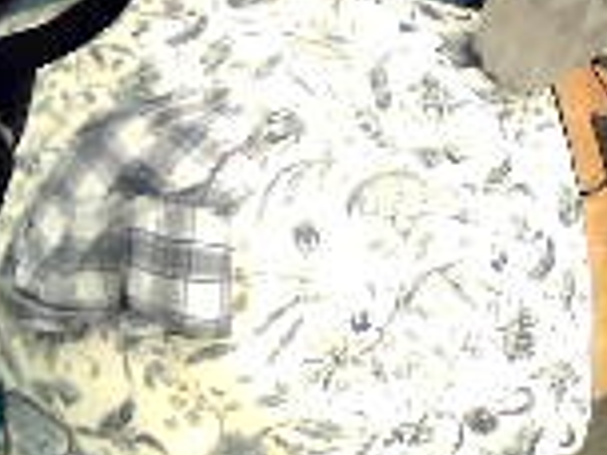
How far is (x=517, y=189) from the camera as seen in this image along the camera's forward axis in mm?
361

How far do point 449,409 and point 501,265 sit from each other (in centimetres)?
19.0

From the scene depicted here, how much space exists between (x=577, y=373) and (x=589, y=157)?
421 mm

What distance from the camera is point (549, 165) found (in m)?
0.373

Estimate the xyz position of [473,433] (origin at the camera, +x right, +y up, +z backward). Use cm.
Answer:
(20.2, -25.9, -30.2)

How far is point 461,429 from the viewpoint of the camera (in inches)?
11.92

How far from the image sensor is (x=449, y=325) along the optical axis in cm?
32.5

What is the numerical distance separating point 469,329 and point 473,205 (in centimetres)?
15.4

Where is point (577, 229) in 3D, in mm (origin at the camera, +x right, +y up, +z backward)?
(412, -7, -359)

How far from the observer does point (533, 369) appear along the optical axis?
1.051 feet

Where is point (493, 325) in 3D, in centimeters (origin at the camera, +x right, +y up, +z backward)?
(23.1, -12.4, -32.8)

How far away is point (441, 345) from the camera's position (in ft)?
1.051

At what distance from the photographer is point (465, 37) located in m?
0.412

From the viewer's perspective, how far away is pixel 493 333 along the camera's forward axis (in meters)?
0.326

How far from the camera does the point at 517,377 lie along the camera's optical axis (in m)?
0.317
